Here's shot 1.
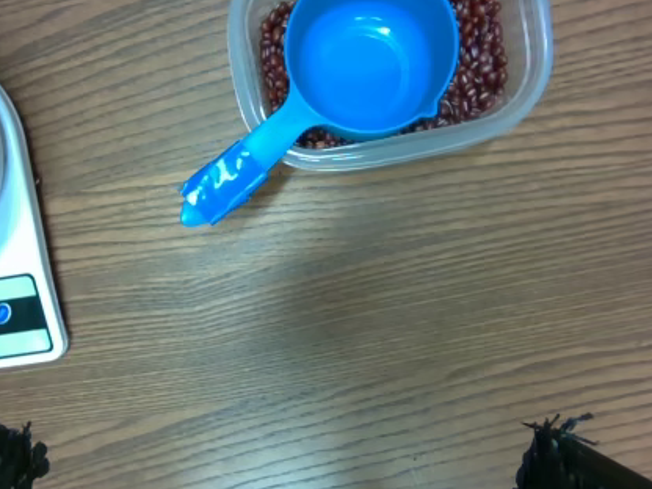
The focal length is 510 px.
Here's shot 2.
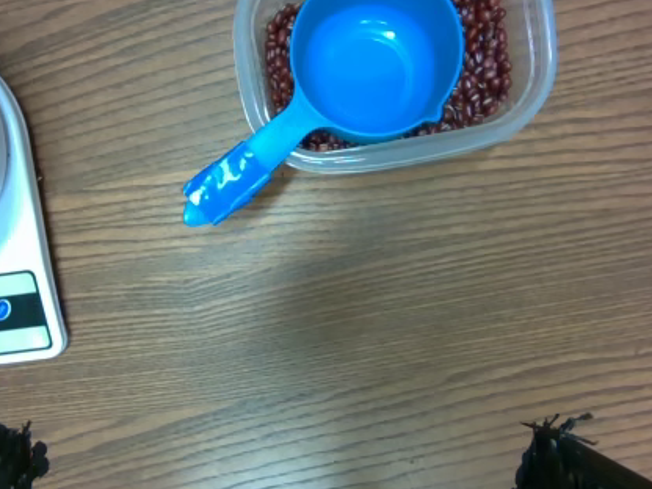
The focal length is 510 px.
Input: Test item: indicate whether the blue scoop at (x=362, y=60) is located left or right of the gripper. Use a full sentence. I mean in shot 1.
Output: In the photo, the blue scoop at (x=362, y=60) is found to the right of the gripper.
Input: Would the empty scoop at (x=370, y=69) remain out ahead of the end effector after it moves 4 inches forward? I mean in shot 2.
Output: yes
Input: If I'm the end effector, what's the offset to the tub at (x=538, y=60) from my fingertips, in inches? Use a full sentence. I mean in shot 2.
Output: The fingertips will meet the tub at (x=538, y=60) after a gripper-frame move of 5.2 inches right, 2.4 inches up and 8.2 inches forward.
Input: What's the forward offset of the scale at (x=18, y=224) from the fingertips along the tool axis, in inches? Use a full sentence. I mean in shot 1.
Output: The along-axis distance from the fingertips to the scale at (x=18, y=224) works out to 9.2 inches.
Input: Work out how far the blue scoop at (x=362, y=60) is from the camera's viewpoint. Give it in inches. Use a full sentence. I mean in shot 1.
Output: The distance from the camera to the blue scoop at (x=362, y=60) is 11.2 inches.
